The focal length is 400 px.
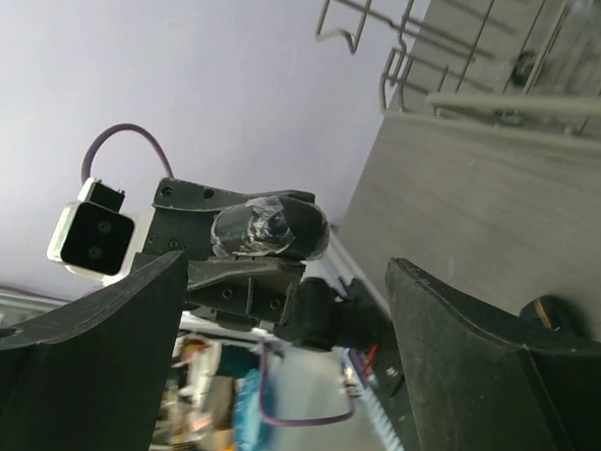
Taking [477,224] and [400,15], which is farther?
[400,15]

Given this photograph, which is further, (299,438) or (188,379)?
(188,379)

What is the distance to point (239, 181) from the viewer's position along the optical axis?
758 millimetres

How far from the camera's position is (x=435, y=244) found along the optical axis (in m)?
0.492

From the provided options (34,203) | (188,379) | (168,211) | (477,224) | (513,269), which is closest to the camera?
(168,211)

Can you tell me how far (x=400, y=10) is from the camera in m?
0.707

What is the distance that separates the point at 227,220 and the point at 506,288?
305mm

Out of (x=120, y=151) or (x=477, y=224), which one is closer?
(x=477, y=224)

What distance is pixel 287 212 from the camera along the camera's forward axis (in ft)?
0.545

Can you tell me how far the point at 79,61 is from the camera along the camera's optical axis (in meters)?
0.623

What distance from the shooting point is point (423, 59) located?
0.623m

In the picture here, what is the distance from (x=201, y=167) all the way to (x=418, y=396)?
0.673 metres

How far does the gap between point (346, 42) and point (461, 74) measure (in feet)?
0.831

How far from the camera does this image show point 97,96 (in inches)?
25.48

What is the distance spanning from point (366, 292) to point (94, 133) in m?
0.525

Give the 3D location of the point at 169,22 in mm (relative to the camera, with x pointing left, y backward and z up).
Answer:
(212, -631, 327)

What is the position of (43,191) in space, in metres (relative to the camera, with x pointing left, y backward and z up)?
(0.452, -0.684, 0.059)

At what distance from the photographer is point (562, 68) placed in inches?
14.83

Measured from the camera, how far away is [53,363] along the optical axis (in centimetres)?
6.7

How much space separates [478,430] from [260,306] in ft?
0.572

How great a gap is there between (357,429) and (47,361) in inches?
21.99

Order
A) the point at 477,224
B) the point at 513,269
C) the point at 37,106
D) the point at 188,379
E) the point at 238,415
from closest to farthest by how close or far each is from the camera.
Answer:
the point at 513,269
the point at 477,224
the point at 37,106
the point at 238,415
the point at 188,379

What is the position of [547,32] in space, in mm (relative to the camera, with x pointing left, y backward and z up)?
(-254, -408, 199)
